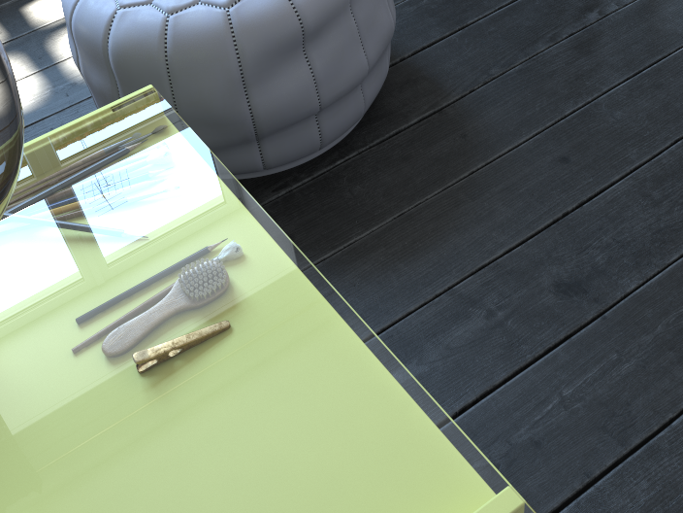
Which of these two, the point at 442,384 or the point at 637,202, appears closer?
the point at 442,384

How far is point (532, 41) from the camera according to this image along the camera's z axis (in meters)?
1.73

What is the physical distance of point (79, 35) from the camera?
140 centimetres

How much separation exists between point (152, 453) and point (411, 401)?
3.20 metres

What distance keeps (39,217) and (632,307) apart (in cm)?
1017

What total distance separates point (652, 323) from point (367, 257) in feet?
1.44

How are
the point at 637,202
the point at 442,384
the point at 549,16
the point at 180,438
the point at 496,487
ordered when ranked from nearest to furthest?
the point at 442,384, the point at 637,202, the point at 549,16, the point at 496,487, the point at 180,438

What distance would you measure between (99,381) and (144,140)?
3.01 meters

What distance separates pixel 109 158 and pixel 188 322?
2248 millimetres

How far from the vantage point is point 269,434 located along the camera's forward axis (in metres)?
10.6

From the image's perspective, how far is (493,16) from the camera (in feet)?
5.93

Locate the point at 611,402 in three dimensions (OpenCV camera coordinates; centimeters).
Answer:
(36, 19, 119)

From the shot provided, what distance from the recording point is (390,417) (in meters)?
10.4

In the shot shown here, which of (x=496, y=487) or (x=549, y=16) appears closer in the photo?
(x=549, y=16)

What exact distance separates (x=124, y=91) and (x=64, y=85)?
1.60 ft

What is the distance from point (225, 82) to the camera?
1.33 meters

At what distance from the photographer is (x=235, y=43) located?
4.28 feet

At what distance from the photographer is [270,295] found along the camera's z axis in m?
10.6

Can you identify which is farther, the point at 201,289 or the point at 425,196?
the point at 201,289

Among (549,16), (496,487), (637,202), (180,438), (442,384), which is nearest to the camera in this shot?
(442,384)

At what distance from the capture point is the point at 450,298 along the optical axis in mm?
1335

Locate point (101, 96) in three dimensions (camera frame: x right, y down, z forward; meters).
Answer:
(-0.42, -0.28, 1.46)

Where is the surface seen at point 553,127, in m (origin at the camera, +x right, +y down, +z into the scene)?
(0.39, -0.24, 1.56)
